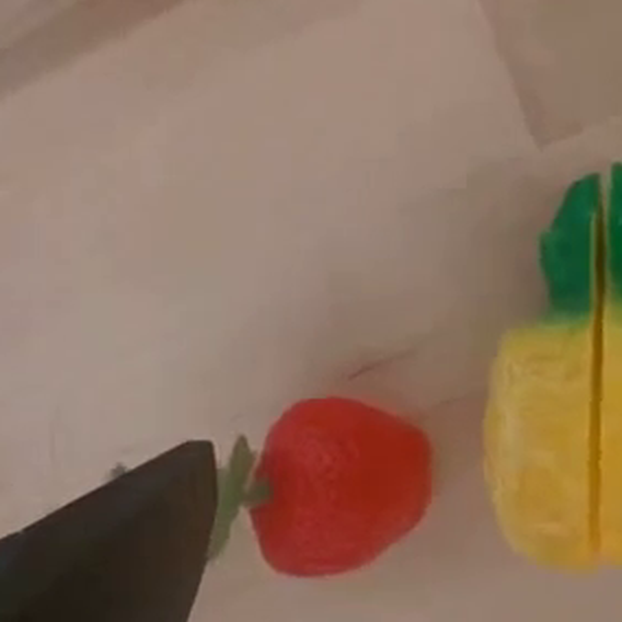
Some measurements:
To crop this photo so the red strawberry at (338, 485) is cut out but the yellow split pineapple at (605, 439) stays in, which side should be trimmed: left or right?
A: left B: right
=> A: left
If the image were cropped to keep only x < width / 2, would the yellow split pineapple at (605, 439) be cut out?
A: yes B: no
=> A: yes
